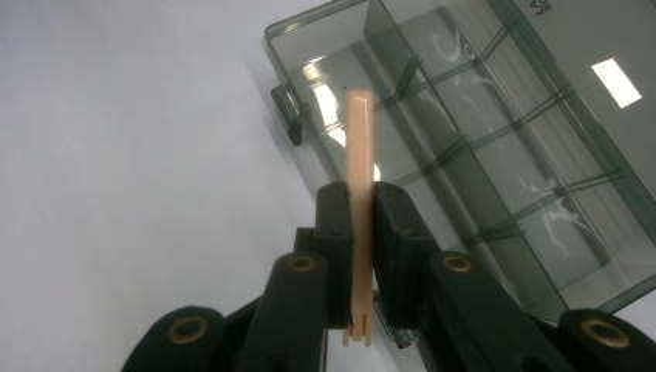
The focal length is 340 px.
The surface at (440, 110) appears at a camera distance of 0.171 metres.
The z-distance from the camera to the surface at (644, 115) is 0.208 metres.
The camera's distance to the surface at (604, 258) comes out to 0.190 metres.
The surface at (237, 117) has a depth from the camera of 0.206 metres.
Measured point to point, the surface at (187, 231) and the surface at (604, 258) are 0.237 metres apart.
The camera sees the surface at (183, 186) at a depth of 0.196 metres.
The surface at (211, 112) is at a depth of 0.206 metres.
